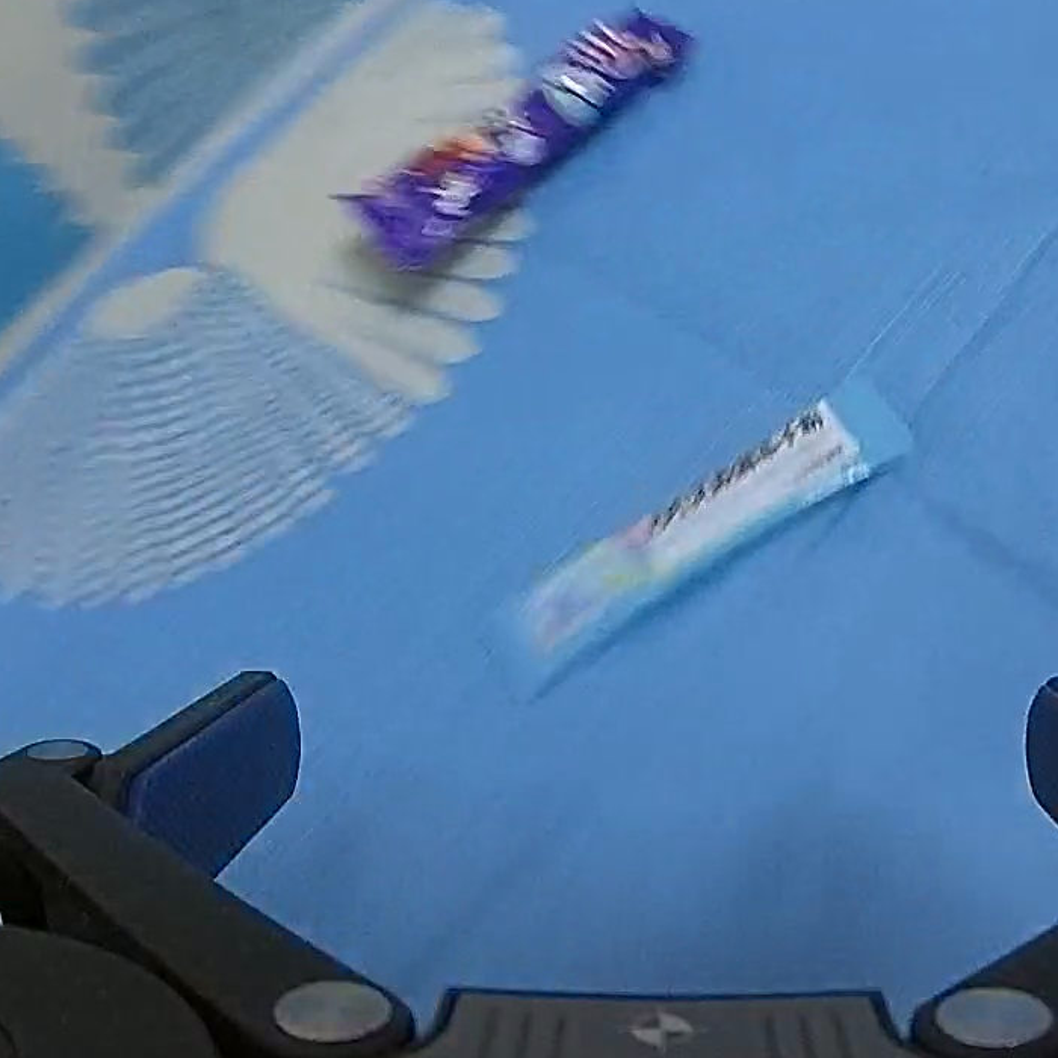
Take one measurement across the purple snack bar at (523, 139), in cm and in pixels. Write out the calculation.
Physical size ≈ 11.2 cm
Opposite edges: (371, 247), (678, 30)
Size in the image = √((678 − 371)² + (247 − 30)²) = 376 px
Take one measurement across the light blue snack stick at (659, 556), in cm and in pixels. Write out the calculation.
Physical size ≈ 9.7 cm
Opposite edges: (521, 645), (888, 410)
Size in the image = √((888 − 521)² + (645 − 410)²) = 436 px
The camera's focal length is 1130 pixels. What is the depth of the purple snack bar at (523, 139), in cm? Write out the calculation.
Distance = focal length × physical size ÷ size in the image = 1130 × 11.2 ÷ 376 = 33.7 cm
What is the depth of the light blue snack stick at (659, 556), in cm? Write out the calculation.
Distance = focal length × physical size ÷ size in the image = 1130 × 9.7 ÷ 436 = 25.1 cm
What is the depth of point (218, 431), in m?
0.31
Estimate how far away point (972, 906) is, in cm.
19.1
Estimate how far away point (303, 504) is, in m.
0.28
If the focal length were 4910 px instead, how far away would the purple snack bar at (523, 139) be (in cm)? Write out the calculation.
Distance = focal length × physical size ÷ size in the image = 4910 × 11.2 ÷ 376 = 146.3 cm
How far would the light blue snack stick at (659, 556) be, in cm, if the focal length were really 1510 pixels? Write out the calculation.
Distance = focal length × physical size ÷ size in the image = 1510 × 9.7 ÷ 436 = 33.6 cm
